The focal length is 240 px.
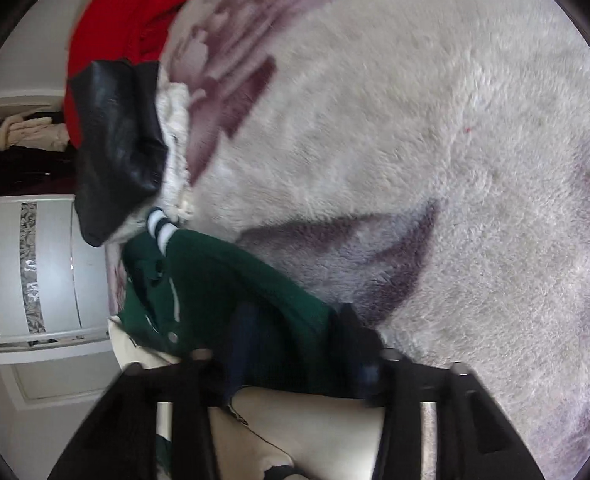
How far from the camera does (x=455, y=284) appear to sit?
9.2 cm

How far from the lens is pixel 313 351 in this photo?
10.4 centimetres

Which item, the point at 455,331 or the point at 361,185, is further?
the point at 361,185

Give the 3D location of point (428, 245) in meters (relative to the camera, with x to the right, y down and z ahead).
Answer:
(0.063, 0.002, 0.100)

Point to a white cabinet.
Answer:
[38,271]

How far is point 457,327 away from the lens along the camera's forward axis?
88 millimetres

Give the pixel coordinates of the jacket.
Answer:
[227,294]

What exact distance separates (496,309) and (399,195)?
75 millimetres

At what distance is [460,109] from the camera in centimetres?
8.7

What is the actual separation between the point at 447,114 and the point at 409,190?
4.9 cm

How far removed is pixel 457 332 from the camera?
3.45 inches

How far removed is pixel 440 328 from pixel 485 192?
6.8 centimetres

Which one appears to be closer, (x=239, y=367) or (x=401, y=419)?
(x=401, y=419)

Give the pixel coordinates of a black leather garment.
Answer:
(116,139)

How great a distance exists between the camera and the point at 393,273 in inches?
4.25

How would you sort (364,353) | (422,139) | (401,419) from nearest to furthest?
(401,419)
(364,353)
(422,139)

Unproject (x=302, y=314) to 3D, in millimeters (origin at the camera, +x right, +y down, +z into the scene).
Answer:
(4, 35, 108)

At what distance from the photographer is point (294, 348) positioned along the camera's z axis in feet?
0.357

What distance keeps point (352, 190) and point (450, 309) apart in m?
0.080

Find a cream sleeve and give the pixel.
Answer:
(308, 422)

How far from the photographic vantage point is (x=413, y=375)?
6.1cm
